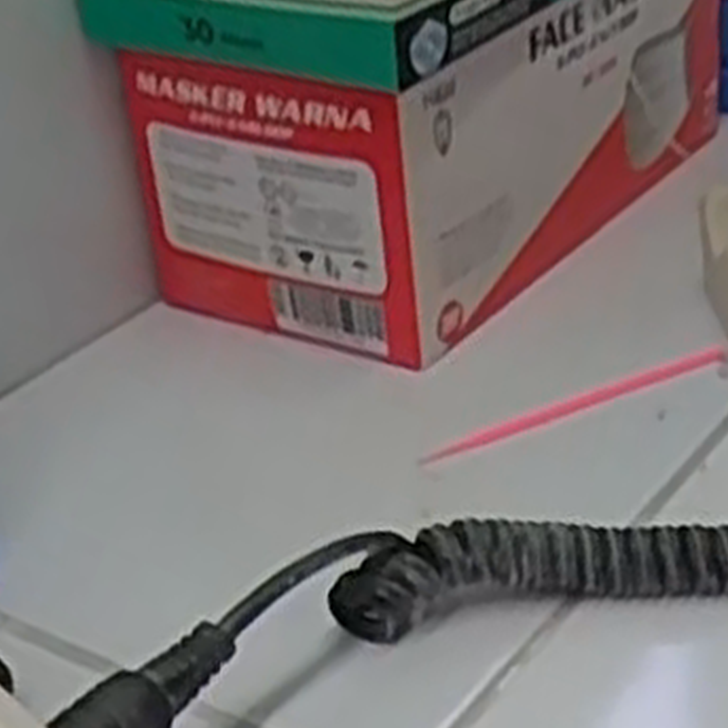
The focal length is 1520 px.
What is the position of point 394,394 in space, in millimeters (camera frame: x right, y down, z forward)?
(9, 9, 440)

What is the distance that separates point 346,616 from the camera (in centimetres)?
33.3

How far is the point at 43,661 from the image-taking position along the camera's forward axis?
34.3 centimetres

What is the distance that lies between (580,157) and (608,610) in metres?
0.186

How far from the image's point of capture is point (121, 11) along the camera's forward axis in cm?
42.0

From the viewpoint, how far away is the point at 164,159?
1.477 ft

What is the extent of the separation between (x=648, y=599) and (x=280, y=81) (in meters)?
0.169

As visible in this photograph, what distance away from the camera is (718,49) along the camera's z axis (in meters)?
0.549

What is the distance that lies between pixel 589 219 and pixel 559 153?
2.7 centimetres

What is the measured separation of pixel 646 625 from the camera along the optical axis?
0.331 metres

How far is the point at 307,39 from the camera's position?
387 millimetres

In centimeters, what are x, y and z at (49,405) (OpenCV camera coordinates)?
(-9.7, 1.3, 47.8)

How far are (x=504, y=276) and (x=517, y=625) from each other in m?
0.152

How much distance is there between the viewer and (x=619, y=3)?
470mm

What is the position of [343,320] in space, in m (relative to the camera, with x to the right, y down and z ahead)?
(-0.006, -0.012, 0.439)

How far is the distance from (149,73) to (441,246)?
9.7cm

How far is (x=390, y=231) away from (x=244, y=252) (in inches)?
2.16

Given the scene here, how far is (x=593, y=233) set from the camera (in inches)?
18.88
